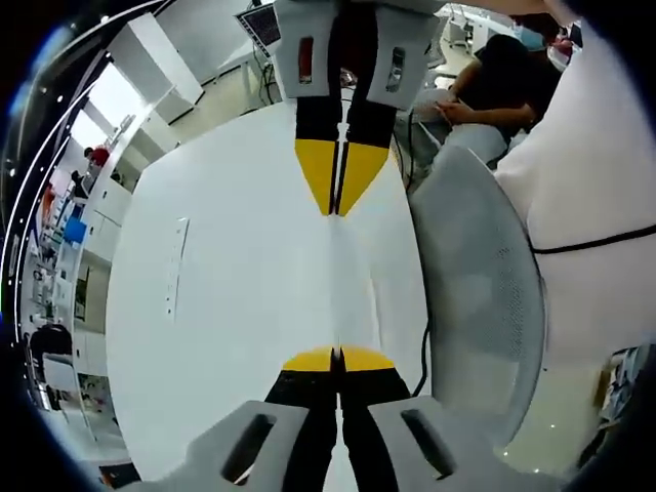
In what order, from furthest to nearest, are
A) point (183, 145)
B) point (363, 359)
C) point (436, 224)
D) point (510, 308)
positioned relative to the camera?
point (183, 145), point (436, 224), point (510, 308), point (363, 359)

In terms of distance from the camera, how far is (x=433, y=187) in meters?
0.346

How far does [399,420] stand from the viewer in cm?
4.9

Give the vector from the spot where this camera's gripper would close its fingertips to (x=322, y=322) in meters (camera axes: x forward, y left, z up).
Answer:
(0.235, 0.019, -0.079)

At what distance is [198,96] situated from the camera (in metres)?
2.829

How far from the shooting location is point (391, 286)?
0.357 metres

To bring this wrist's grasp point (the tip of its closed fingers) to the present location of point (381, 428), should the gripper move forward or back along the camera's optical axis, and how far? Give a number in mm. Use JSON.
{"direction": "back", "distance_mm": 78}

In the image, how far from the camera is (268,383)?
1.091 feet

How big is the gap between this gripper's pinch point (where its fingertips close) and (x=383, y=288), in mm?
250

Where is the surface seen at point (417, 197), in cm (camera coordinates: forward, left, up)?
(39.1, -15.9, 9.5)

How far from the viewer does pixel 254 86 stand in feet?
7.628

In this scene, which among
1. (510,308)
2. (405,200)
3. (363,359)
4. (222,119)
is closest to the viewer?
(363,359)

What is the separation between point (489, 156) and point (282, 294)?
0.921 meters

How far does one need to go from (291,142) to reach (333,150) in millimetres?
498

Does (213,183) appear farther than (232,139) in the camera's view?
No

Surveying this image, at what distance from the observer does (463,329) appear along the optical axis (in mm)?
288

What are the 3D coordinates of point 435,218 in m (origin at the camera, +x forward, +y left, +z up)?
(0.355, -0.177, 0.050)

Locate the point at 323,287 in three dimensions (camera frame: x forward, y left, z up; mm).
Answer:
(380, 21, -72)

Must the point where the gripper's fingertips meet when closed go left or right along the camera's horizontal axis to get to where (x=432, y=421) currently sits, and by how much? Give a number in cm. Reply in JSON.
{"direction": "right", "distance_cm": 3.2}

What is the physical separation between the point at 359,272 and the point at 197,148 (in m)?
0.784

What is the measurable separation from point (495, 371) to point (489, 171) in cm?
28.5

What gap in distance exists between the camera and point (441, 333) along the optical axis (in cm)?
32.2

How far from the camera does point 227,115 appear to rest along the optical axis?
219.7cm

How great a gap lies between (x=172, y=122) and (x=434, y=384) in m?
4.834

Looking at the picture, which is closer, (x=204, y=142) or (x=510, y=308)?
(x=510, y=308)

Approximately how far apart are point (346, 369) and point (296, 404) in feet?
0.099

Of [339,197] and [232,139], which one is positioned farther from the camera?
[232,139]
